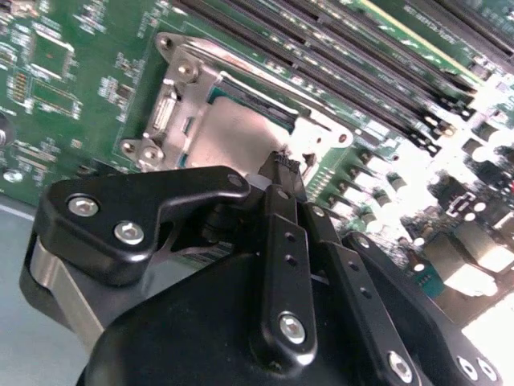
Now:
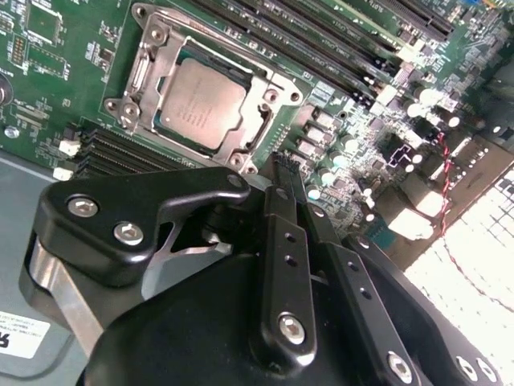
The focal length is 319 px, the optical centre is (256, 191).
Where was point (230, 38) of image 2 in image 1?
[272, 72]
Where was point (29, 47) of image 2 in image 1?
[32, 83]
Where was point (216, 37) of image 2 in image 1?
[255, 72]
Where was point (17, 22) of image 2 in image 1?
[19, 54]
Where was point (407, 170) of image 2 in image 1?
[467, 218]
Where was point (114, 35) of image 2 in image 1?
[133, 69]
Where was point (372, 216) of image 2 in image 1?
[422, 266]
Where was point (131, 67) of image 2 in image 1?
[153, 106]
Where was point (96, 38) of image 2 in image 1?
[112, 72]
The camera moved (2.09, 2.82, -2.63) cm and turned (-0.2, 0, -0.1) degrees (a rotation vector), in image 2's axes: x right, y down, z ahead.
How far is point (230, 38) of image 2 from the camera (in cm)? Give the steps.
Same point in image 1: (272, 72)
Lens distortion: small
With the camera's turn undone = (272, 72) rotated by (0.2, 0, 0.1) degrees = (272, 71)
Parallax in x = 272 - 230 = 42 px
Pixels from centre = 272 - 256 = 16 px
Depth = (focal length * move right - pixels from centre * move ahead) / parallax = (319 * 2.09 - 16 * (-2.63)) / 42 = (666.71 - (-42.08)) / 42 = 708.79 / 42 = 16.9 cm
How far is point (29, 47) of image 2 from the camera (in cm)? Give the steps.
Same point in image 1: (32, 83)
Lens distortion: small
With the camera's turn undone = (32, 83) rotated by (0.2, 0, 0.1) degrees = (32, 81)
Parallax in y = 81 - 47 = 34 px
Pixels from centre = 81 - 191 = -110 px
Depth = (focal length * move down - pixels from centre * move ahead) / parallax = (319 * 2.82 - (-110) * (-2.63)) / 34 = (899.58 - 289.3) / 34 = 610.28 / 34 = 17.9 cm
